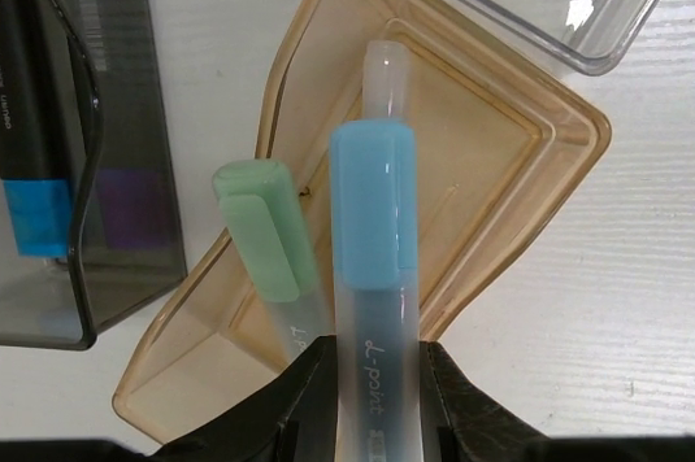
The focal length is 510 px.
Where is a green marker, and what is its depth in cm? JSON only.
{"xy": [256, 192], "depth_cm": 14.5}
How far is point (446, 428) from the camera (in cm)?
8.2
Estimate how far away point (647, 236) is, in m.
0.186
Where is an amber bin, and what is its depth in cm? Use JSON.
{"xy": [507, 138], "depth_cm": 18.3}
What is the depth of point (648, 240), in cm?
18.6
